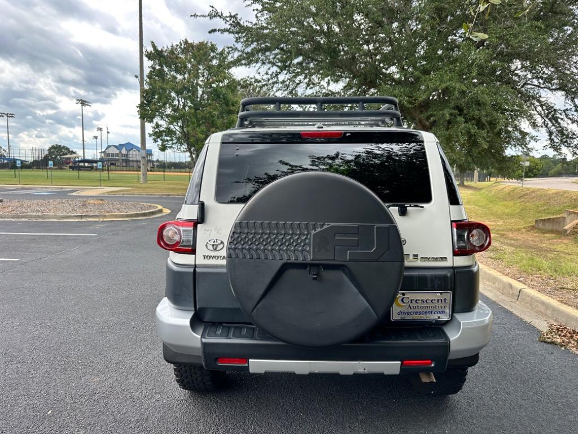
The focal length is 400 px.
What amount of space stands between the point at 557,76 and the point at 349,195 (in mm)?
11645

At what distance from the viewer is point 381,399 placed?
2684 millimetres

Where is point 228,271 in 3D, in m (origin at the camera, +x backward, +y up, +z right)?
(-2.02, -0.27, -0.30)

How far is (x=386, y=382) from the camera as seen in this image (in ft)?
9.59

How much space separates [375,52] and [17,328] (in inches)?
440

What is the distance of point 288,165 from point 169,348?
126 centimetres

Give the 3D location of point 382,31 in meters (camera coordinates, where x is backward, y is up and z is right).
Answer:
(-11.12, 5.14, 2.59)

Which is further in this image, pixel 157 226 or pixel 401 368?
pixel 157 226

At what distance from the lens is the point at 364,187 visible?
2012 millimetres

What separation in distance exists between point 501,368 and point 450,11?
10.1 metres

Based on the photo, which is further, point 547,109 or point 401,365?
point 547,109

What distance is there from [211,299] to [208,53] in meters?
25.2

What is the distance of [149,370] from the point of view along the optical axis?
3053 mm

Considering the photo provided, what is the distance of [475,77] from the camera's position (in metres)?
10.3

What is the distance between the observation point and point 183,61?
2369 cm

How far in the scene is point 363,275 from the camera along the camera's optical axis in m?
1.94

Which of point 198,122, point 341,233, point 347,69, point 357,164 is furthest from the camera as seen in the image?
point 198,122

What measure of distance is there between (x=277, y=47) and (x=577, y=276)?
10.1 metres

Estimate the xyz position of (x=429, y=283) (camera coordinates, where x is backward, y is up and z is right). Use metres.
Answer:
(-2.24, -0.37, 0.79)

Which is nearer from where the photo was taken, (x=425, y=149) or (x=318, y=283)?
(x=318, y=283)

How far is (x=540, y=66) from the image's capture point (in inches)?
419

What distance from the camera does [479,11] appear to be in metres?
3.50

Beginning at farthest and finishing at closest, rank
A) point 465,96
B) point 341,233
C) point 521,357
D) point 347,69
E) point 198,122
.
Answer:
point 198,122 > point 347,69 > point 465,96 > point 521,357 > point 341,233
